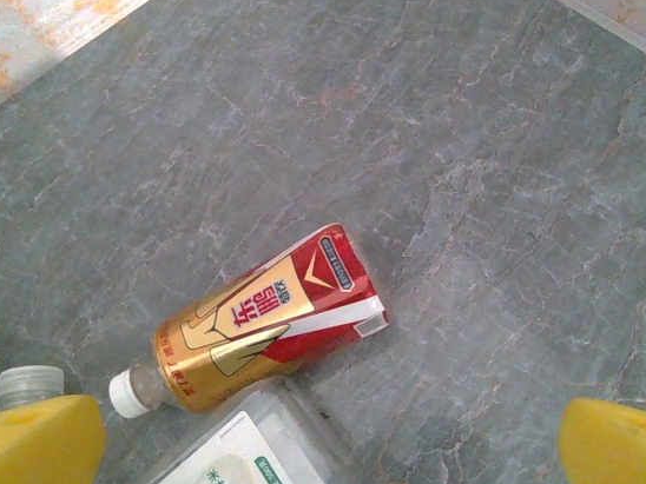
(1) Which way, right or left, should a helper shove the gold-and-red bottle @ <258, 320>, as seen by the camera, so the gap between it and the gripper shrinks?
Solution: right
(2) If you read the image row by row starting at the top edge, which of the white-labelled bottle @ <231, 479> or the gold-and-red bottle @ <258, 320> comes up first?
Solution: the gold-and-red bottle
